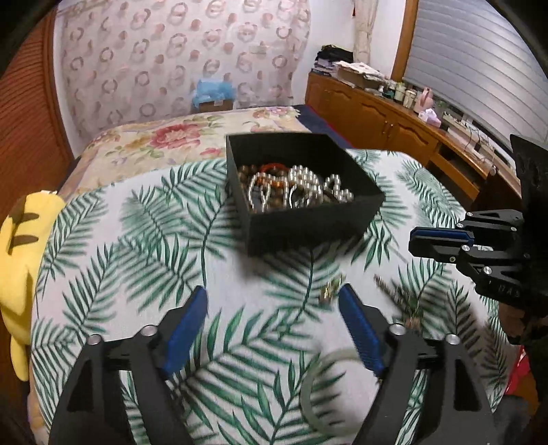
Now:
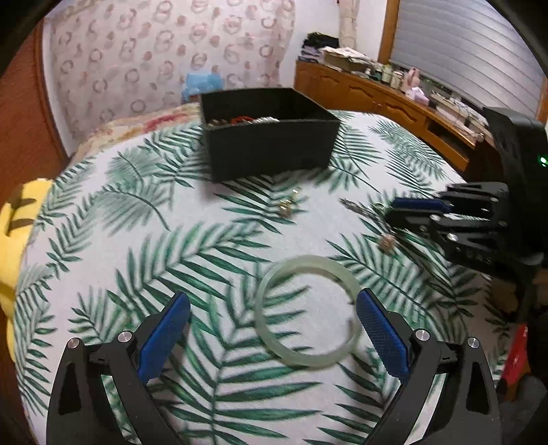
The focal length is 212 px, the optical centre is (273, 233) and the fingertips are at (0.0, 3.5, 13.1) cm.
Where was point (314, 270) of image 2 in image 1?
[354, 358]
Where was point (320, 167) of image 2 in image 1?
[356, 236]
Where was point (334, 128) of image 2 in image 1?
[378, 205]
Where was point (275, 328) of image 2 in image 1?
[318, 410]
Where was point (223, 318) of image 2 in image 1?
[272, 404]
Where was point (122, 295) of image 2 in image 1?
[167, 382]
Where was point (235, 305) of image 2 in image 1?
[282, 393]
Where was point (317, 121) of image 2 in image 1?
[363, 200]
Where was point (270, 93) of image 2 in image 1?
[300, 139]
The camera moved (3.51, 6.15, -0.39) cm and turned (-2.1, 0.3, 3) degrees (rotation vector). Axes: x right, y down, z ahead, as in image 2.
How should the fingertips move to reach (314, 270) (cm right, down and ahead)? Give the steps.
Match in image 1: (354, 358)
Lens distortion: too large to triangulate
Depth by eye ≈ 14.1 cm
Right of the camera = (x − centre x) × depth ÷ focal length = (314 − 273) × 14.1 ÷ 212 = 2.7 cm
Down from the camera = (y − centre y) × depth ÷ focal length = (270 − 233) × 14.1 ÷ 212 = 2.5 cm
Offset = (right, down, depth) − fingertips = (2.7, 2.5, 14.1) − (0.0, 3.5, 13.1) = (2.7, -1.0, 1.0) cm
Would closing now pinch that exact spot? maybe
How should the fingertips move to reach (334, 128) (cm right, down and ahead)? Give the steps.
Match in image 1: (378, 205)
Lens distortion: too large to triangulate
Depth by eye ≈ 17.8 cm
Right of the camera ≈ 5.8 cm
Down from the camera ≈ -10.0 cm
Offset = (right, down, depth) − fingertips = (5.8, -10.0, 17.8) − (0.0, 3.5, 13.1) = (5.8, -13.5, 4.7) cm
Would closing now pinch that exact spot? no
